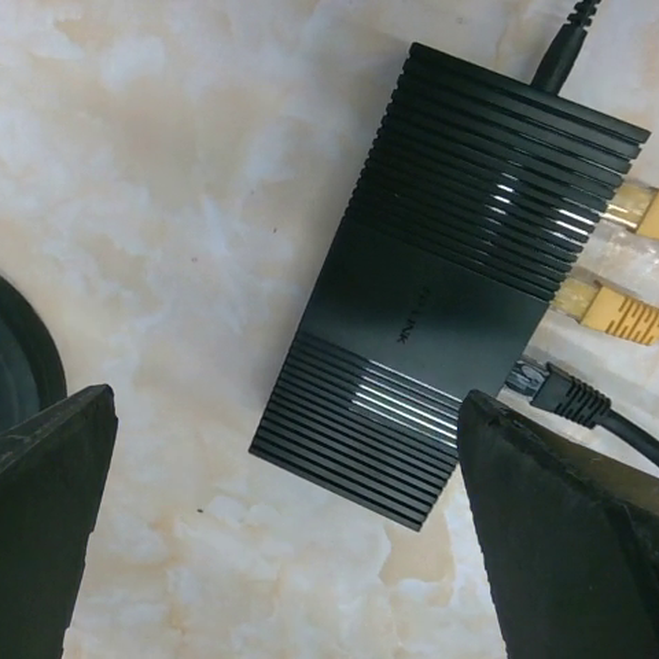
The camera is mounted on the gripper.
Input: What is the lateral distance, with direction, from the gripper tips to the ribbed black switch box near <499, 164>?
Output: 5.9 cm right.
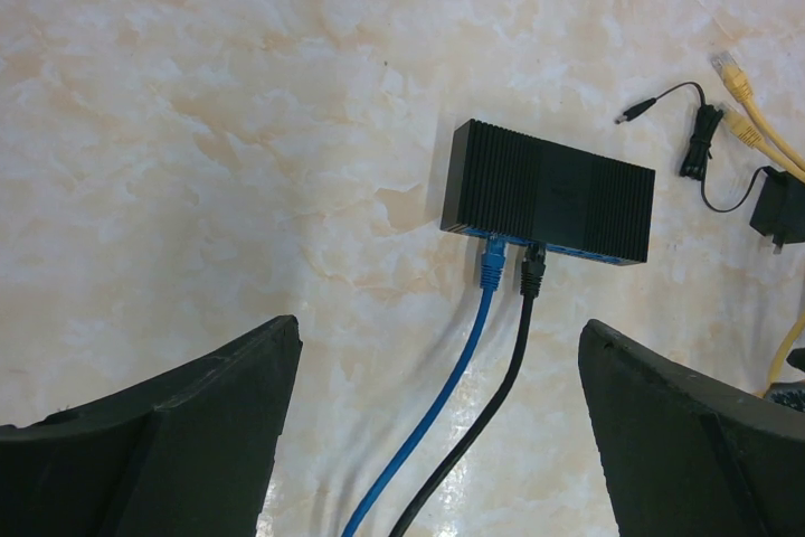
Input: What is the lateral distance, with direction, from the gripper tips to the plug near <786, 207>?
Output: 27.5 cm right.
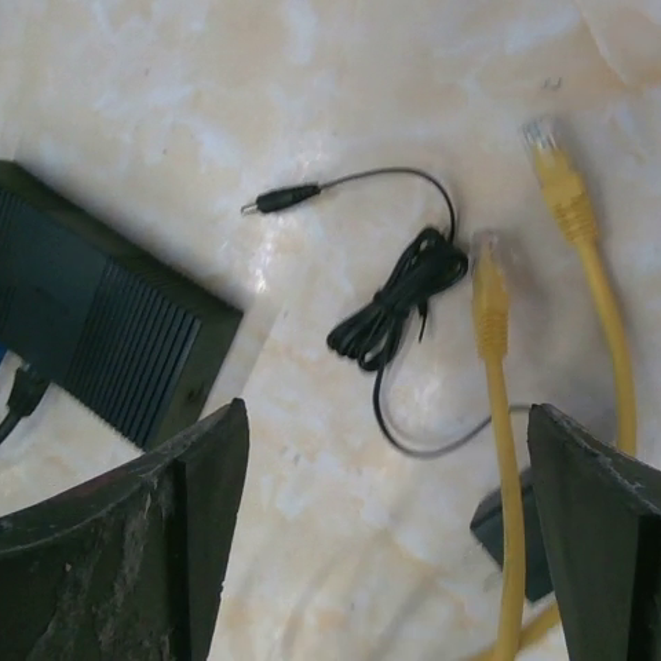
Input: What is the lateral distance, with direction, from the gripper tips to the black ribbed switch box near <113, 324>?
Output: 11.2 cm left.
